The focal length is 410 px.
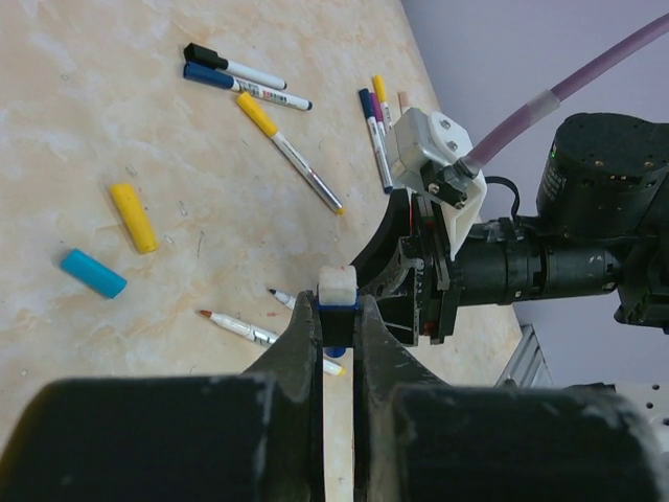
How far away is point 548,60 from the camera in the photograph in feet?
2.276

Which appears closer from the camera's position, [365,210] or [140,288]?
[140,288]

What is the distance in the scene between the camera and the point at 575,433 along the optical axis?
0.103 feet

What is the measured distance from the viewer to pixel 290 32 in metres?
0.433

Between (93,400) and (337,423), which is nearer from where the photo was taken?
(93,400)

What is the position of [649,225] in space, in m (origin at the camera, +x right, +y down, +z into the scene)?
(0.178, -0.015, 0.232)

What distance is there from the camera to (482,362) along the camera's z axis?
22.62 inches

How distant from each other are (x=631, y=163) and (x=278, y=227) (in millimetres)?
239

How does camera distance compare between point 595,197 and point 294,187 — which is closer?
point 595,197

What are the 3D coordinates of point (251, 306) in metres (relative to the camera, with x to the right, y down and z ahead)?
(-0.063, 0.039, 0.291)

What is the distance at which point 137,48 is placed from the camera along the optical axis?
27.8 cm

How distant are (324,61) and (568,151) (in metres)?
0.340

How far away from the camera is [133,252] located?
23.6 cm

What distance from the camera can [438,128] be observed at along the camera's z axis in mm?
213

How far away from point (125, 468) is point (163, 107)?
29.6 cm

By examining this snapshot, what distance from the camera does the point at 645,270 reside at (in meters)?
0.242

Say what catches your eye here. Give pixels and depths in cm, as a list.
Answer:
- yellow-capped pen (287, 152): 36.0 cm
- black-capped pen (232, 67): 33.4 cm
- blue-capped pen (246, 88): 34.1 cm
- yellow cap (135, 217): 23.3 cm
- light-blue cap (92, 273): 20.8 cm

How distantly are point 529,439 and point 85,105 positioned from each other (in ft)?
0.929
